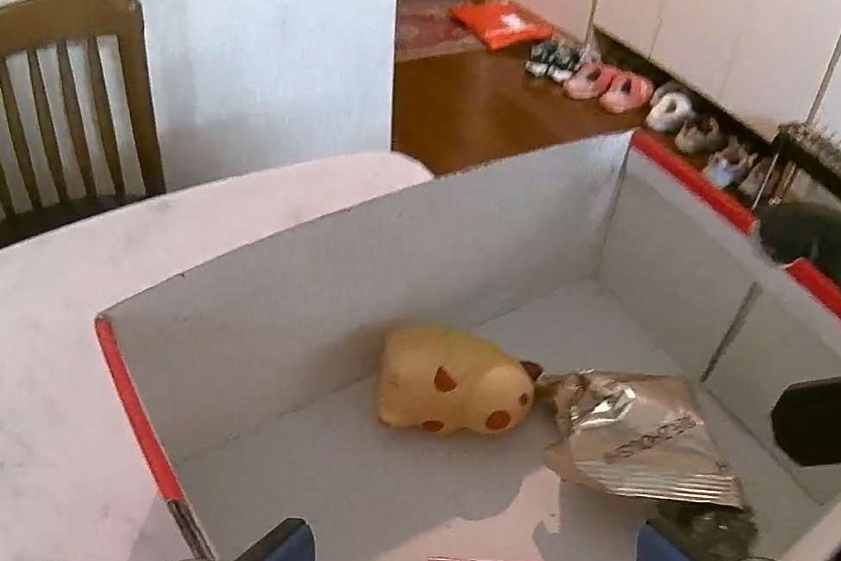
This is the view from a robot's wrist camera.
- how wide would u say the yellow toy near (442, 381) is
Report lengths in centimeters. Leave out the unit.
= 4.7
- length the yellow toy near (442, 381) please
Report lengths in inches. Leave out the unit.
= 2.9
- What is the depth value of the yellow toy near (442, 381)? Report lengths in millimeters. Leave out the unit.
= 290
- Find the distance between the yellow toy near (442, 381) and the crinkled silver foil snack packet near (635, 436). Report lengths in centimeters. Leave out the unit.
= 8.9
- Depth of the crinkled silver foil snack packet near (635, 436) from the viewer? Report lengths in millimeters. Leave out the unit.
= 278
